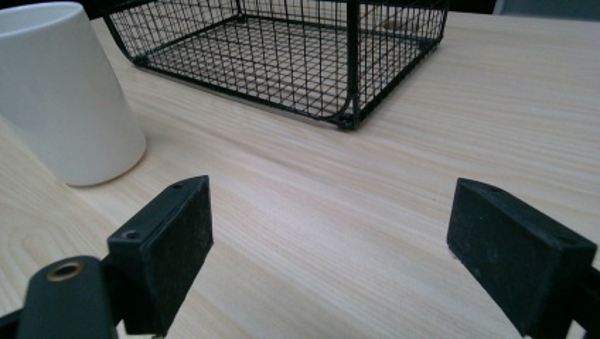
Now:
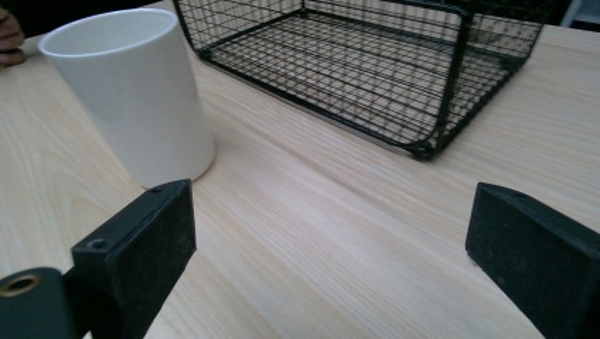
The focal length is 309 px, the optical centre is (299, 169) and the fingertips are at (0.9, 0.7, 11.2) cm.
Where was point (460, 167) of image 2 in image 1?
[381, 133]
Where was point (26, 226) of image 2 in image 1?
out of view
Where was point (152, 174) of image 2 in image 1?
[80, 172]
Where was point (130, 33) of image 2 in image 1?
[28, 22]
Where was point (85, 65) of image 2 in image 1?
out of view
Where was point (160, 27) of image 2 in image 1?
[60, 15]
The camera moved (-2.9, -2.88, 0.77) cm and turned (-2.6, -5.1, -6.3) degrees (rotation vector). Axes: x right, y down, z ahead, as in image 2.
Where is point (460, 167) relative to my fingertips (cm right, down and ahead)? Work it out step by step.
Match in image 1: (381, 133)
Lens distortion: small
With the camera's turn undone = (381, 133) rotated by (2.6, 5.1, 6.3) degrees = (416, 129)
Parallax in x = 416 - 460 = -44 px
Pixels from centre = 416 - 299 = 117 px
Depth = (focal length * move right - pixels from centre * move ahead) / parallax = (309 * (-2.9) - 117 * 0.77) / (-44) = (-896.1 - 90.09) / (-44) = -986.19 / (-44) = 22.4 cm
Right of the camera = (x - centre x) * depth / focal length = (460 - 299) * 22.4 / 309 = 11.7 cm
Down from the camera = (y - centre y) * depth / focal length = (167 - 169) * 22.4 / 309 = -0.1 cm
From the fingertips = (right, down, depth) - fingertips = (11.7, -0.1, 22.4) - (0.9, 0.7, 11.2) = (10.8, -0.8, 11.2) cm
Between the fingers? no
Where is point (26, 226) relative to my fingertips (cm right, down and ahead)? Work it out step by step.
Match in image 1: out of view, so can't triangulate
Estimated depth: about 20.7 cm
Right of the camera: about -18.5 cm
Down from the camera: about 3.9 cm
From the fingertips = (right, down, depth) - fingertips = (-18.5, 3.9, 20.7) - (0.9, 0.7, 11.2) = (-19.4, 3.2, 9.5) cm
Between the fingers? no
